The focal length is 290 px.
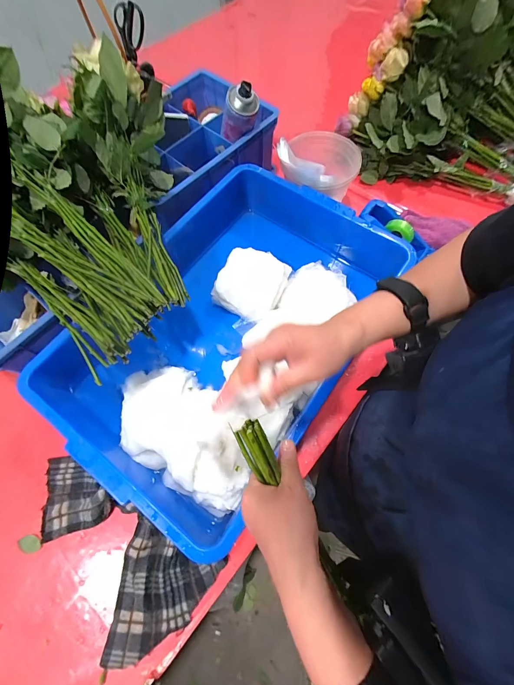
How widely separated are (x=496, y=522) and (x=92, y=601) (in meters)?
0.56

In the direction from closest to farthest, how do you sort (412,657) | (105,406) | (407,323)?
(412,657) → (407,323) → (105,406)

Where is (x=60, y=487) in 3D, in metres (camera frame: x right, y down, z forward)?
(-0.334, 0.247, 0.487)

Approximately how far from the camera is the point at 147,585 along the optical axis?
0.43 meters

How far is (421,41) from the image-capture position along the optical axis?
0.62m

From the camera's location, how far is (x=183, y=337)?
0.57 meters

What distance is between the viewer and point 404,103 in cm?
66.8

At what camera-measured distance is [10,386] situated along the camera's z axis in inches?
21.48

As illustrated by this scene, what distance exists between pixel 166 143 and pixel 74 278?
19.61 inches

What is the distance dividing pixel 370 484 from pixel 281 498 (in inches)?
3.85

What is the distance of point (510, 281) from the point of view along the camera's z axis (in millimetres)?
221

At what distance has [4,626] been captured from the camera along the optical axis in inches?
16.71

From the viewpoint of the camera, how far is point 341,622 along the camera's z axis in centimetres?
22.1

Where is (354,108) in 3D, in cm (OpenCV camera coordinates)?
(24.2, -57.9, 70.8)

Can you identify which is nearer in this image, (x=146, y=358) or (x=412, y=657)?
(x=412, y=657)

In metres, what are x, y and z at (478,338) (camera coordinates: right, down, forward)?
(0.149, -0.002, 0.192)

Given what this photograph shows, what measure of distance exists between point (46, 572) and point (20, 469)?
0.553ft

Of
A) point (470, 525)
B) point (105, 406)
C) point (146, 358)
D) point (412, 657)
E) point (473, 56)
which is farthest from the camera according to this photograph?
point (473, 56)

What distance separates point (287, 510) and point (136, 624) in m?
0.36

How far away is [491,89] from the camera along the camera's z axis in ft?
2.22

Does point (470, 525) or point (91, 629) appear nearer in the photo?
point (470, 525)

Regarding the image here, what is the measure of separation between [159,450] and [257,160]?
66.1 centimetres
